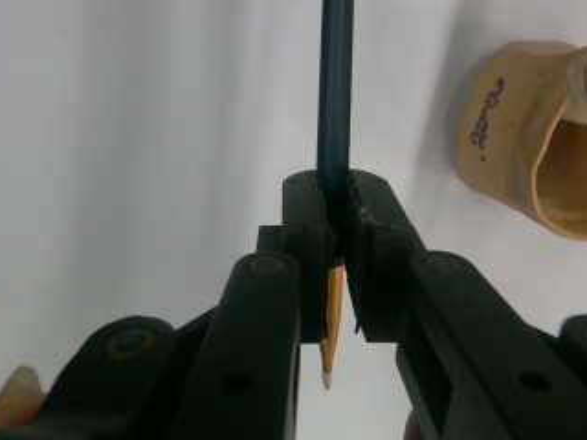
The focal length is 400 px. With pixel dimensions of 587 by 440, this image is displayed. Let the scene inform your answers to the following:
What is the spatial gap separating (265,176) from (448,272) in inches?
6.39

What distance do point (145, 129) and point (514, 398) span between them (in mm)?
211

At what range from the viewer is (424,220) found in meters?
0.238

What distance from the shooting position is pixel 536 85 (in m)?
0.159

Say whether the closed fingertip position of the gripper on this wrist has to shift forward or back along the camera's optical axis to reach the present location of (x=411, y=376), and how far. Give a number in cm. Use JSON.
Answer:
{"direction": "back", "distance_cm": 3.6}

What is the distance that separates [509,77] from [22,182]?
0.834ft

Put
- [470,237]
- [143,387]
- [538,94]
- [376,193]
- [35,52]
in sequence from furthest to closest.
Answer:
[470,237], [35,52], [538,94], [376,193], [143,387]

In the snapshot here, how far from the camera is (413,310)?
76mm

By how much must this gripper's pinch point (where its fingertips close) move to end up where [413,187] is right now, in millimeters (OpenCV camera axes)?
(57, -25, 120)

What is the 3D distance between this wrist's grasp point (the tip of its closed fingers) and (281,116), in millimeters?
123

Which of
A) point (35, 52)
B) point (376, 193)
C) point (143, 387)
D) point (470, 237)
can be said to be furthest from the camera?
point (470, 237)

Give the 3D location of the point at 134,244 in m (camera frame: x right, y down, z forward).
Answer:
(-0.092, 0.014, 0.236)

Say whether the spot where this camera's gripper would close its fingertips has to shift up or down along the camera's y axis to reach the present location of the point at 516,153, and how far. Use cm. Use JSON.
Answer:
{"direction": "up", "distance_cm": 3.4}

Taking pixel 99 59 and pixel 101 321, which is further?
pixel 101 321

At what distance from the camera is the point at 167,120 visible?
215 millimetres

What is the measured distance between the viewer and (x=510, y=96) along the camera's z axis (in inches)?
6.76

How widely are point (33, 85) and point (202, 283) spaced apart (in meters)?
0.138

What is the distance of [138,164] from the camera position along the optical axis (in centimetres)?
22.2

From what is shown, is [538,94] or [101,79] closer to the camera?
[538,94]

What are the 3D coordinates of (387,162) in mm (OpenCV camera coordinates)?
(54, -33, 226)

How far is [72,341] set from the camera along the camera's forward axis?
25.4 cm

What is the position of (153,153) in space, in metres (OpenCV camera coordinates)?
(-0.076, -0.037, 0.220)

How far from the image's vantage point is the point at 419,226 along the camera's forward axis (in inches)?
9.42

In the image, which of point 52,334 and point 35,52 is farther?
point 52,334

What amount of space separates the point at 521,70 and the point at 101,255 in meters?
0.239

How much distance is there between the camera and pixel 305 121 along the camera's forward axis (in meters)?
0.217

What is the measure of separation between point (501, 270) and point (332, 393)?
0.141m
